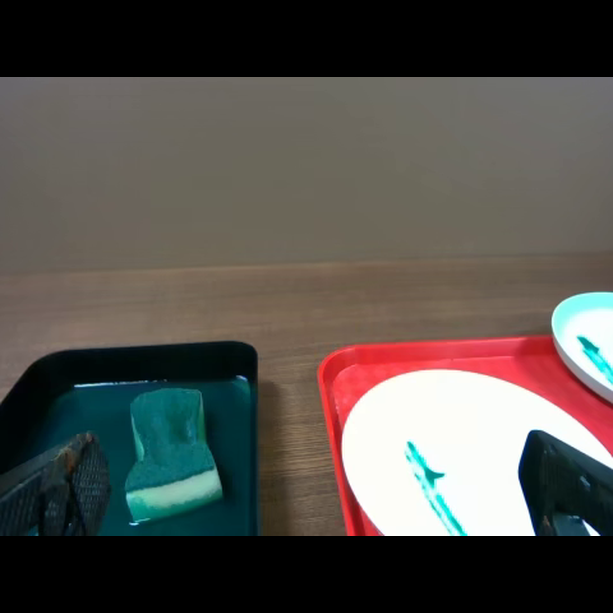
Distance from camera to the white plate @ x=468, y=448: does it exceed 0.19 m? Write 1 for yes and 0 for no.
1
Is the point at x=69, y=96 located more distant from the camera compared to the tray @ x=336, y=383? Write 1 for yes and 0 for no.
1
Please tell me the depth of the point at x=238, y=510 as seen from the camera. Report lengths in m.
0.266
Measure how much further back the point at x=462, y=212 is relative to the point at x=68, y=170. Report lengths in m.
0.092
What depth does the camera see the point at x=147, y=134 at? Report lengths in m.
0.506
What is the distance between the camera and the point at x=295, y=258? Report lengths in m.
0.612
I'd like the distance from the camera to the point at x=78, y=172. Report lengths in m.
0.518
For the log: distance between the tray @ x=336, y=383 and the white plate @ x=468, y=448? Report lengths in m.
0.123
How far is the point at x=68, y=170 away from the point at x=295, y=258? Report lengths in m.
0.311
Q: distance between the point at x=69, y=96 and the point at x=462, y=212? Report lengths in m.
0.529
